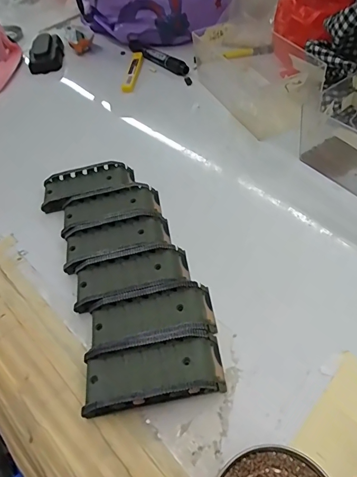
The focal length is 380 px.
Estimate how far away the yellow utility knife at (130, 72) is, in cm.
59.9
